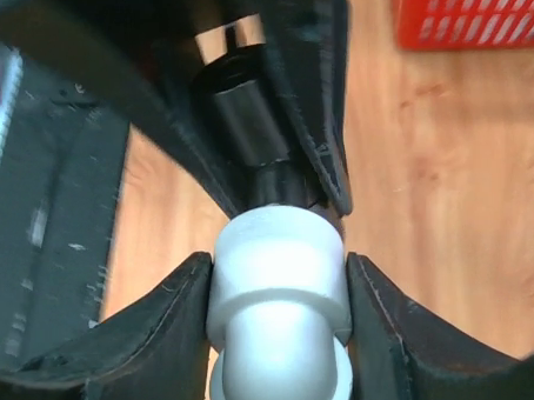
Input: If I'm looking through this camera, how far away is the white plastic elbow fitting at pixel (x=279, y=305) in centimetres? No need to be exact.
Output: 12 cm
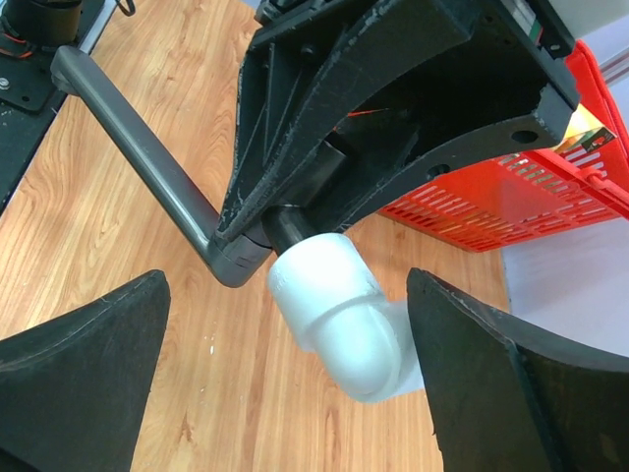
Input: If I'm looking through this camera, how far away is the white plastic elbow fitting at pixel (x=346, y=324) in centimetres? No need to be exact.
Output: 14 cm
